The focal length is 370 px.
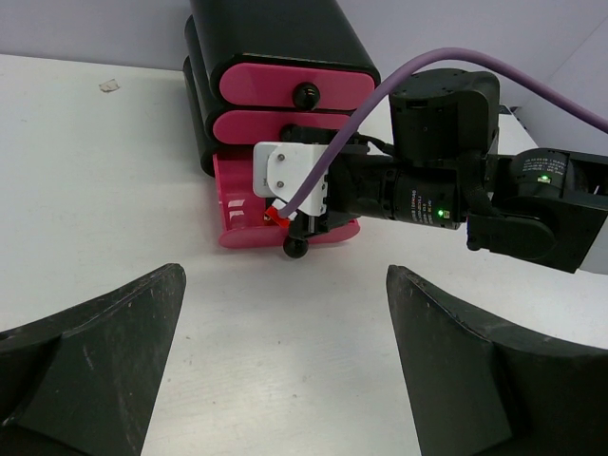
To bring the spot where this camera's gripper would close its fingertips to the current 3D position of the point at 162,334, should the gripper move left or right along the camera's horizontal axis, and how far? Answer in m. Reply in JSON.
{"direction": "left", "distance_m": 0.041}

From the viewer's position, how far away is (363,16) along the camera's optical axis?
58.3 cm

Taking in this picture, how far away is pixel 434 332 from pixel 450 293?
0.442m

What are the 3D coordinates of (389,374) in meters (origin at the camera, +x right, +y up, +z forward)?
(0.102, -0.158, 0.411)

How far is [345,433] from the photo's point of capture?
0.365m

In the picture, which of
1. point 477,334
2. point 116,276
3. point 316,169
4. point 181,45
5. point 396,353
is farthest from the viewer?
point 181,45

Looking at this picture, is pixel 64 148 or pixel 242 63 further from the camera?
pixel 64 148

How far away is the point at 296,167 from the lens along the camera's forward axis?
27.4 cm

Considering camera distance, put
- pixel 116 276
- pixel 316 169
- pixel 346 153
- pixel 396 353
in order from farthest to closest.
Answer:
1. pixel 396 353
2. pixel 116 276
3. pixel 346 153
4. pixel 316 169

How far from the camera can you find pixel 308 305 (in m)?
0.430

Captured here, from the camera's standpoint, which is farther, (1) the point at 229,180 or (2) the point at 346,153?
(1) the point at 229,180

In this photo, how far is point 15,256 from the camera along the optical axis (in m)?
0.367

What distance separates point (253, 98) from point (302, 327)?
252 mm

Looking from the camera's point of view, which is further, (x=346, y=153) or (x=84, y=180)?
(x=84, y=180)

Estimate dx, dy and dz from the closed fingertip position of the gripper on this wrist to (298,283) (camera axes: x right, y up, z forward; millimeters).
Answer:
(8, -45, 292)

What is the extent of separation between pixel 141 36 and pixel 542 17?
27.47 inches

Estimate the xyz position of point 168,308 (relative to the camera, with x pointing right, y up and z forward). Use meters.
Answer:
(-0.047, -0.028, 0.135)

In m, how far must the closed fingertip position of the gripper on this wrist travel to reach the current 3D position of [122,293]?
0.061

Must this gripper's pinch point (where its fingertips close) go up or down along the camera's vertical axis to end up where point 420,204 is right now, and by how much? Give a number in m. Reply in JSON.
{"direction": "up", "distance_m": 0.037}

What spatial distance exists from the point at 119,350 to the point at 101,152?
0.434 meters

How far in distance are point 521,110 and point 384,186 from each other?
80.1cm

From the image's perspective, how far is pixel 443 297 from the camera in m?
0.104

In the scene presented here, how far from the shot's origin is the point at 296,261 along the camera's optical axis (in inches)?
18.02

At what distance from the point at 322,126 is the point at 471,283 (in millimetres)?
300

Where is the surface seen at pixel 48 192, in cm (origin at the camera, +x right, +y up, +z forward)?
(-27.8, 4.4, 41.4)

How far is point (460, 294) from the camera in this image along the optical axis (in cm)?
50.2

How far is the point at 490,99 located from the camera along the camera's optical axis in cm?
23.1
